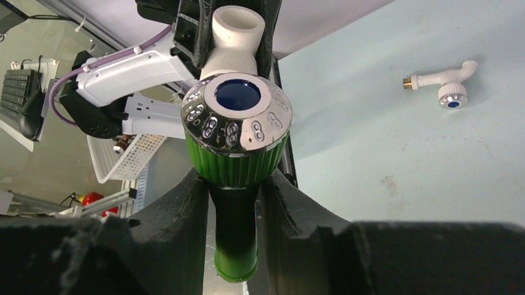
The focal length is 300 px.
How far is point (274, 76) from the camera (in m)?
0.781
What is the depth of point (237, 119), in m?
0.095
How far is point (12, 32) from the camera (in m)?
0.849
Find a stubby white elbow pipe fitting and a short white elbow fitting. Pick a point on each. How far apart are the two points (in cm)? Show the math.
Stubby white elbow pipe fitting: at (237, 23), depth: about 19.0 cm
Short white elbow fitting: at (450, 78), depth: about 49.6 cm
Offset in the image plane: about 35.7 cm
Depth offset = 49.6 - 19.0 = 30.6 cm
Total distance = sqrt(offset in the image plane^2 + depth offset^2) = sqrt(35.7^2 + 30.6^2) = 47.0 cm
